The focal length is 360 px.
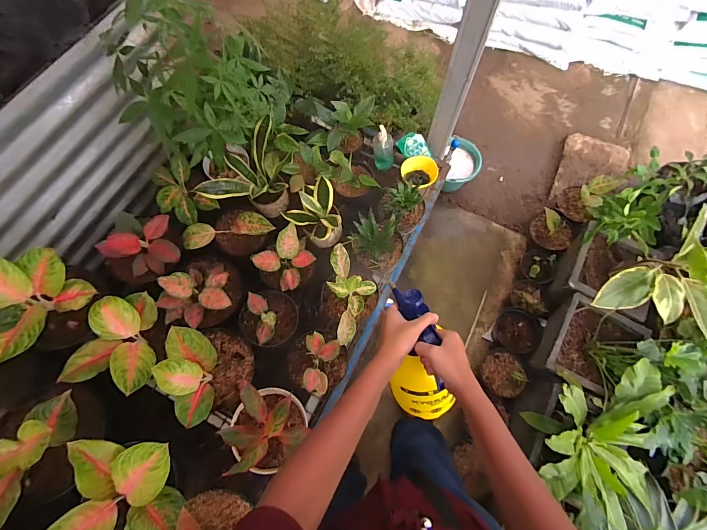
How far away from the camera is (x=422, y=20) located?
2.241 metres

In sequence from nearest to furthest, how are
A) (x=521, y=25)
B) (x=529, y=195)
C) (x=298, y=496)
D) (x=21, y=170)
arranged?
(x=298, y=496), (x=21, y=170), (x=529, y=195), (x=521, y=25)

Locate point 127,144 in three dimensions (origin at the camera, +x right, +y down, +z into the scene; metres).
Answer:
(-0.788, -0.420, 1.265)

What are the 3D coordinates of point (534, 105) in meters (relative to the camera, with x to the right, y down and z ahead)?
(1.014, -0.891, 2.024)

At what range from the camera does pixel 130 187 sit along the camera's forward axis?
1358 millimetres

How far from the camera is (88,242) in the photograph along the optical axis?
127.9cm

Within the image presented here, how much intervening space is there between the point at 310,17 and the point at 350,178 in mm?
871

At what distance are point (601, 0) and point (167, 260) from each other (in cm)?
243.8

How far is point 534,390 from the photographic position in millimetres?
1307

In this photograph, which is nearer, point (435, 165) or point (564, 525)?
point (564, 525)

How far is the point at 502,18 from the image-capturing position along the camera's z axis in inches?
80.05

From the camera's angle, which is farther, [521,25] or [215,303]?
[521,25]

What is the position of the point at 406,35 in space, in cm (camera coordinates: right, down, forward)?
(24.3, -104.8, 165.0)

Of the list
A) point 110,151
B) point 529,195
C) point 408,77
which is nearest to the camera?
point 110,151

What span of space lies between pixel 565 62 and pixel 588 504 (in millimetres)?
2258

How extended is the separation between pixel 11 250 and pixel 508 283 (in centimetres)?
180.6

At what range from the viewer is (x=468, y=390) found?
0.493 meters

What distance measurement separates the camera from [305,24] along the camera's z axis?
1.608 meters

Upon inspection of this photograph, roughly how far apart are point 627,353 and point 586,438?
29.8 centimetres

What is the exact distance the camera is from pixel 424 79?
5.021 ft

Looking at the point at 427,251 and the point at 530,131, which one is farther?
the point at 530,131

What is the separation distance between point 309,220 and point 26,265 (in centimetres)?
77.7

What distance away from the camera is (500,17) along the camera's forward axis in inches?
80.04
